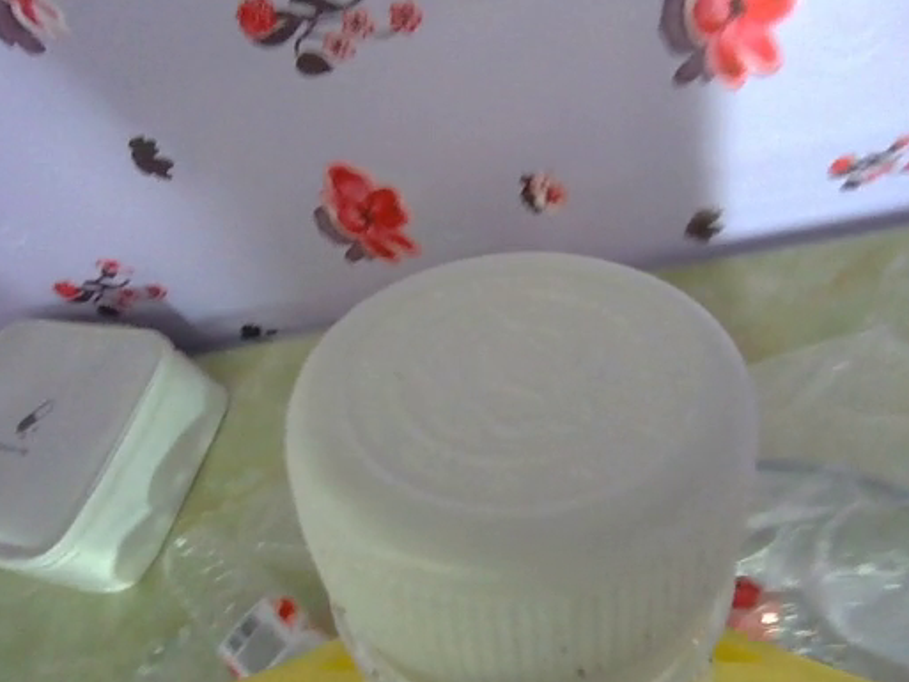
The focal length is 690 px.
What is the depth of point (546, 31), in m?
0.457
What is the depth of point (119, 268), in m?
0.667
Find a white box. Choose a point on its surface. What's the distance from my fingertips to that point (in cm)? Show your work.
Where the fingertips would meet: pixel (538, 657), depth ≈ 9.3 cm
White box: pixel (85, 422), depth ≈ 61.0 cm
Forward = object depth − fingertip depth = 61.0 − 9.3 = 51.7 cm
Right of the fingertips ≈ -39.4 cm
Down from the fingertips ≈ -0.5 cm
Straight-line distance = √(forward² + right² + down²) = √(51.7² + (-39.4)² + (-0.5)²) = 65.0 cm
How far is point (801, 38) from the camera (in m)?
0.457
